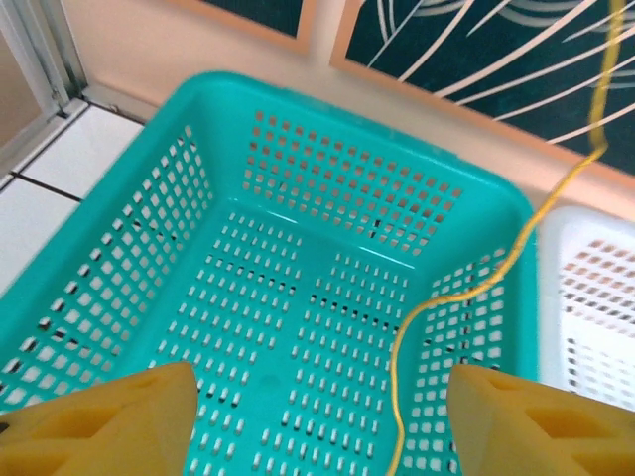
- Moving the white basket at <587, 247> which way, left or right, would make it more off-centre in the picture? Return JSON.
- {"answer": "right"}
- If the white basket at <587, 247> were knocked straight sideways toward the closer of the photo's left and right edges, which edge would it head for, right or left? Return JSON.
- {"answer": "right"}
